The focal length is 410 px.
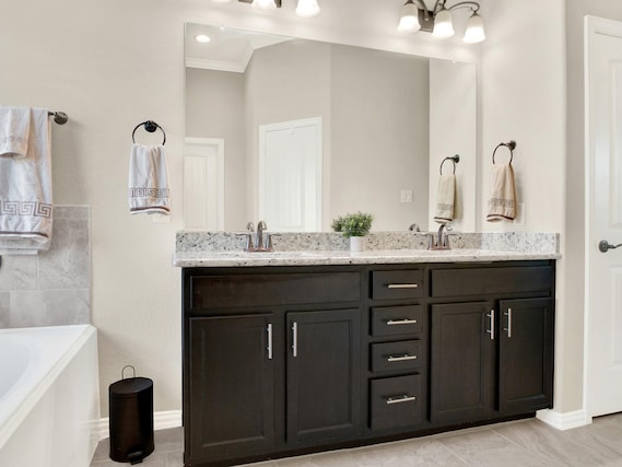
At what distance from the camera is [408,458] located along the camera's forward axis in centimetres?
191

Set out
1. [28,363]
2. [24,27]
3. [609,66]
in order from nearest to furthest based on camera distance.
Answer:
[28,363] < [24,27] < [609,66]

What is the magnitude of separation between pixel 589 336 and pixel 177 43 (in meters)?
2.74

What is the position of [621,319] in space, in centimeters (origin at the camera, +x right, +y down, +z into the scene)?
(176, 49, 237)

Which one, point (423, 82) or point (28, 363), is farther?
point (423, 82)

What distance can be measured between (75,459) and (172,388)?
637 millimetres

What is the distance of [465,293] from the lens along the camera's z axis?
2109mm

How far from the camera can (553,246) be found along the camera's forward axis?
2270 millimetres

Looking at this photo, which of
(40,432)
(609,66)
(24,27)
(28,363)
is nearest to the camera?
(40,432)

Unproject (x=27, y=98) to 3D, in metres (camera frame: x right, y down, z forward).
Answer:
(-1.37, -0.65, 1.98)

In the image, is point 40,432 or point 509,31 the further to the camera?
point 509,31

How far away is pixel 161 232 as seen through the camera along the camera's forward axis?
2.16m

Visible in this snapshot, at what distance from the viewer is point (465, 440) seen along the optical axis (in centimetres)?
210

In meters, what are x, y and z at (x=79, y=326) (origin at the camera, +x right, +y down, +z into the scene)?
(-1.12, 0.45, 1.99)

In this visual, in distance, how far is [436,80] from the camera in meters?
2.74

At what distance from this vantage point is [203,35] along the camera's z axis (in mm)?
2247

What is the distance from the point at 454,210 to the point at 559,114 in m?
0.82

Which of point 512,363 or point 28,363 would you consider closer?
point 28,363

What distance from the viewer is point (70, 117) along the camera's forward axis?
80.1 inches

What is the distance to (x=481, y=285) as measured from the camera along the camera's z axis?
7.03 feet

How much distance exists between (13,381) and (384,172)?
2.18 metres

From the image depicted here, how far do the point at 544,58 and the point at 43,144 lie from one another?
265 cm

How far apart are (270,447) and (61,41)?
7.09 feet
